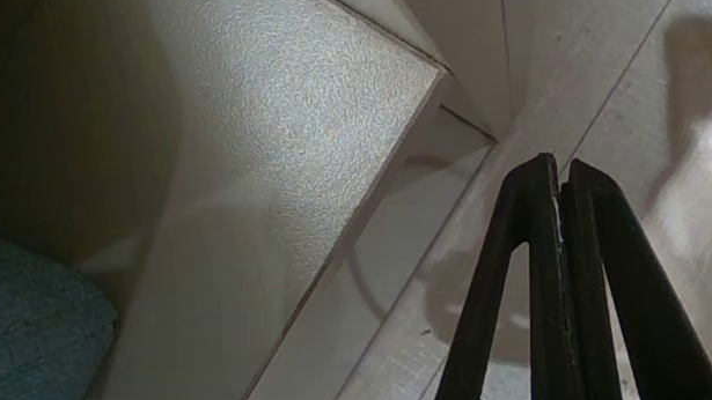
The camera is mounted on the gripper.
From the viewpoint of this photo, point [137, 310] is 159 millimetres away.
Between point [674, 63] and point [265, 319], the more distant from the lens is point [674, 63].
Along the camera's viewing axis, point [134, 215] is 157 millimetres out.
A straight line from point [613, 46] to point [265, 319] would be 455 millimetres long.
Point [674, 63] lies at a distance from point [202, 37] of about 467 millimetres.
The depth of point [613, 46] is 535 millimetres.
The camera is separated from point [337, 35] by 146 millimetres.
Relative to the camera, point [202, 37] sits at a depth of 151 millimetres.
